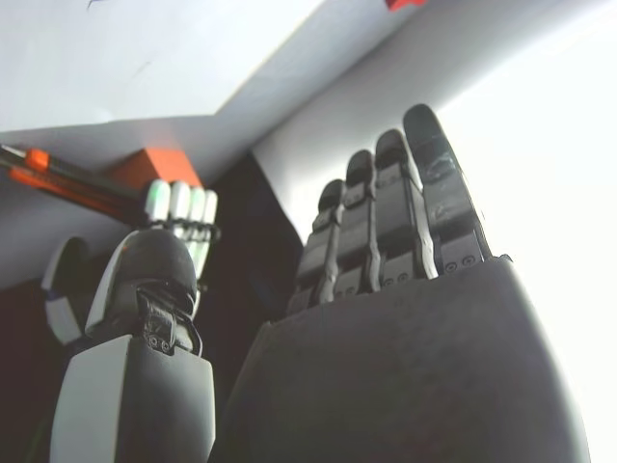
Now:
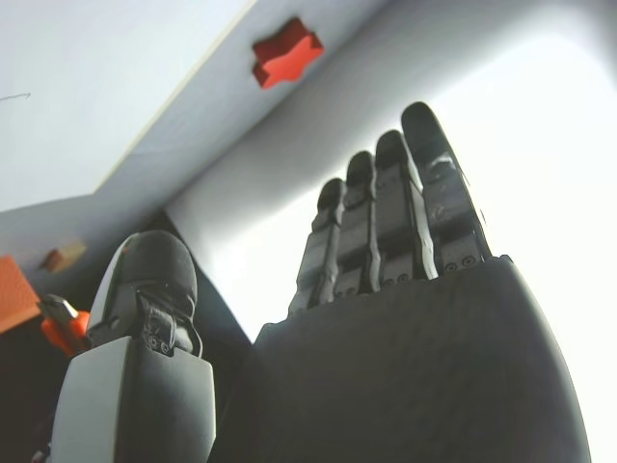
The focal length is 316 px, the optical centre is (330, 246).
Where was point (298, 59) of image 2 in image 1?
out of view
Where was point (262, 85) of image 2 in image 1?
[390, 6]
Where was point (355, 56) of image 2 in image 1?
out of view
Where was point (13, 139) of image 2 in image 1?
[181, 37]
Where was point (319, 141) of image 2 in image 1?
[422, 79]
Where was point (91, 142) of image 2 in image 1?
[232, 54]
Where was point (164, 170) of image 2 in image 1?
[268, 101]
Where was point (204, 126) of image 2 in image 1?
[317, 54]
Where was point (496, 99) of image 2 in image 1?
out of view
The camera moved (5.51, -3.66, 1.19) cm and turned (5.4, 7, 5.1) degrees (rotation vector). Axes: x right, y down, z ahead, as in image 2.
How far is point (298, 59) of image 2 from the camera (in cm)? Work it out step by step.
Match in image 1: out of view, so can't triangulate
Depth ≈ 25.5 cm
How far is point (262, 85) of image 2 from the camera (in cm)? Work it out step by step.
Match in image 1: (390, 6)
Lens distortion: small
Corrected for the turn = (390, 6) rotated by (-5.4, -7, -5.1) degrees = (330, 50)
Parallax in x = 330 - 262 = 68 px
Pixels from centre = 330 - 330 = 0 px
Depth = (focal length · move right - pixels from centre · move ahead) / parallax = (316 · 5.51 - 0 · 1.19) / 68 = (1741.16 - 0) / 68 = 1741.16 / 68 = 25.6 cm
